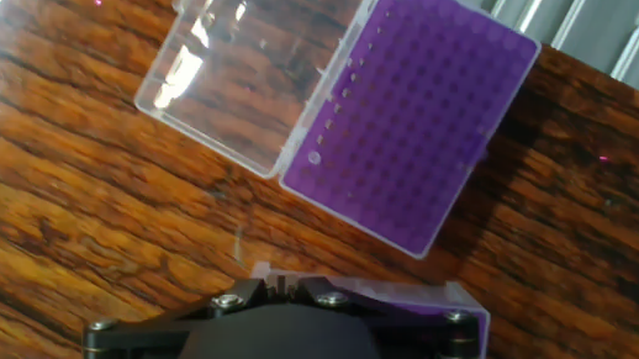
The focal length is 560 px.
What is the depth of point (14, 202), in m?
0.324
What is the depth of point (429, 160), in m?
0.276
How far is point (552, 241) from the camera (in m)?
0.322
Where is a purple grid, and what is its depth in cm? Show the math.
Position in the image: (412, 126)
Edge pixels: (354, 220), (467, 9)
Apparent span = √((467 − 354)² + (220 − 9)²) = 239 px
True span ≈ 11.7 cm
Depth = focal length × true span ÷ apparent span = 560 × 11.7 ÷ 239 = 27.4 cm
